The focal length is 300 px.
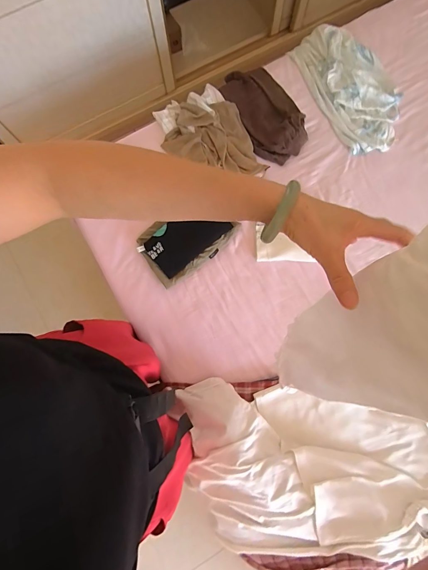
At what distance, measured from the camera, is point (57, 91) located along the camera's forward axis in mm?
1180

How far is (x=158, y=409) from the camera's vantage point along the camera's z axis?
17.13 inches

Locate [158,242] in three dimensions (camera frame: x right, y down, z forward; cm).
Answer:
(-16.3, -12.5, 89.6)

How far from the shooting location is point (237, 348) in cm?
87.4

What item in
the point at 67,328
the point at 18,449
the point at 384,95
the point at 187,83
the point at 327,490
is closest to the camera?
the point at 18,449

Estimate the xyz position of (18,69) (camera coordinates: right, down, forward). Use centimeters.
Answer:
(-67.0, -74.0, 104.2)

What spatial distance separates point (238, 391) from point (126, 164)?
2.291 ft

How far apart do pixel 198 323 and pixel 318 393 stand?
563 mm

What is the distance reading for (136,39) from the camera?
1.141 m

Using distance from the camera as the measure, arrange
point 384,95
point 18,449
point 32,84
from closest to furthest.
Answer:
point 18,449 → point 384,95 → point 32,84

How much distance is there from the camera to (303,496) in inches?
27.64

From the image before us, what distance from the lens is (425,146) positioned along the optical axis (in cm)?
96.6

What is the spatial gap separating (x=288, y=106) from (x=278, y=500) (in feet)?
3.719

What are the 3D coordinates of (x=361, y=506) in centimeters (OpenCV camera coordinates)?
(33.8, 50.9, 69.4)

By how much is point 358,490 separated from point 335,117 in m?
1.087

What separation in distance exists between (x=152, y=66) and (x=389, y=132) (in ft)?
3.251

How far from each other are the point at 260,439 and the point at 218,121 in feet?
3.097

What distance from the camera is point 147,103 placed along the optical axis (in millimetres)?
1430

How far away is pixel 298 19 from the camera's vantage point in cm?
147.5

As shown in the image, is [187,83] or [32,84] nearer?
[32,84]

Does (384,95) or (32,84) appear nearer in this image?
(384,95)

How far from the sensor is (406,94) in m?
1.024

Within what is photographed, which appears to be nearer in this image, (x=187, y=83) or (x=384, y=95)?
(x=384, y=95)
